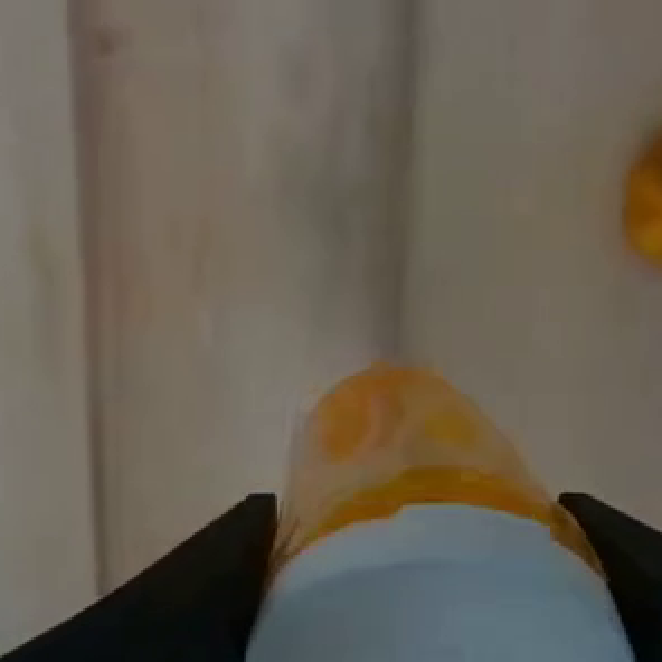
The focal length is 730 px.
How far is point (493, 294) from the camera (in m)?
0.172
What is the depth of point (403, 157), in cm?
20.3
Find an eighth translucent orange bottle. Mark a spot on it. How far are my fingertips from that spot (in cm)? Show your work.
Where the fingertips would meet: pixel (425, 536), depth ≈ 11.0 cm
Eighth translucent orange bottle: pixel (419, 604), depth ≈ 7.8 cm
Ahead = object depth − fingertip depth = 7.8 − 11.0 = -3.2 cm
Right of the fingertips ≈ -0.4 cm
Down from the fingertips ≈ 0.2 cm
Straight-line distance = √(ahead² + right² + down²) = √((-3.2)² + (-0.4)² + 0.2²) = 3.2 cm
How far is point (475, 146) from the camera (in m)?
0.161
